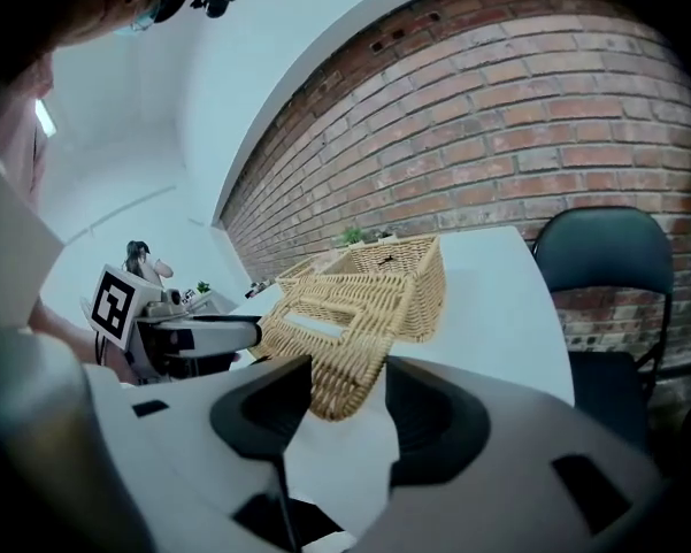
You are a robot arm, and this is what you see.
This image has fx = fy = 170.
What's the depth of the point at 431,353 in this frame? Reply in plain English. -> That's 6.9 inches.
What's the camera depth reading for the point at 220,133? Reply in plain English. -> Its depth is about 27.7 inches.
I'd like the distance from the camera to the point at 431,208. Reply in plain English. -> About 18.3 inches.
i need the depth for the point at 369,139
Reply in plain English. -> Estimated at 18.1 inches.
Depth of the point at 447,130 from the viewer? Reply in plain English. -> Roughly 12.8 inches.
